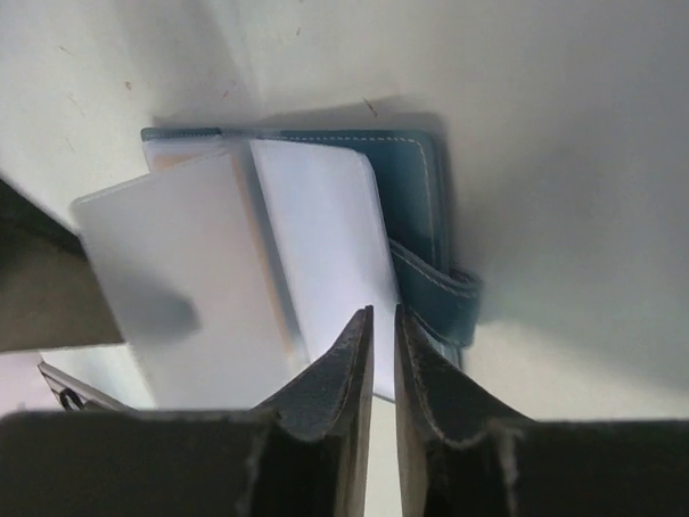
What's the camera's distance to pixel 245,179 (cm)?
17.9 centimeters
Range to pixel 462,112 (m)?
0.122 meters
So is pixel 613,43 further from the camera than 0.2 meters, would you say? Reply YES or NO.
NO
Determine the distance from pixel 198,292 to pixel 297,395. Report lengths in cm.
9.8 centimeters
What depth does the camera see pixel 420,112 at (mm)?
131 millimeters
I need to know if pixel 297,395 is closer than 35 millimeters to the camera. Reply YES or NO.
NO
